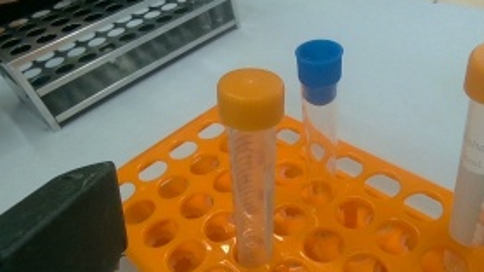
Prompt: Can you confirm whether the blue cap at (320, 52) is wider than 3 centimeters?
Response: no

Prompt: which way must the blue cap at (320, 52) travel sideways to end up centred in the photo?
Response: left

